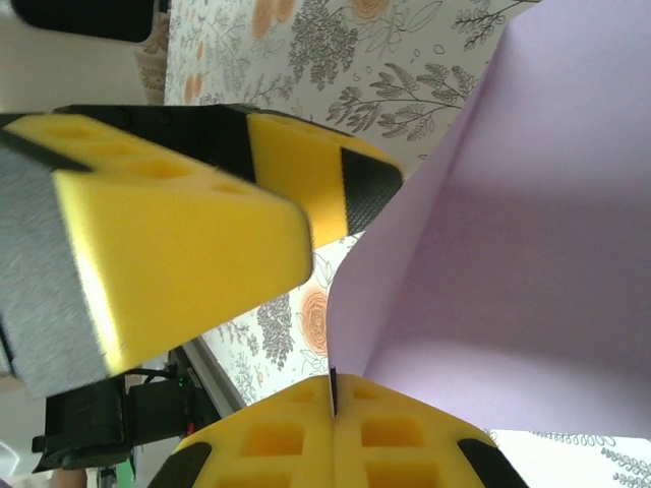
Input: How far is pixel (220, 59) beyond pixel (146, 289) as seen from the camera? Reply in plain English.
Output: Roughly 34.0 centimeters farther from the camera.
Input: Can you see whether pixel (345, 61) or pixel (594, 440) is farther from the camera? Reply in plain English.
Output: Pixel (345, 61) sits farther back.
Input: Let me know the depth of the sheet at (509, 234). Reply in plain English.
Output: Roughly 13.5 centimeters.
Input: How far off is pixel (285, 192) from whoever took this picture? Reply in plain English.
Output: Estimated at 13.8 centimeters.
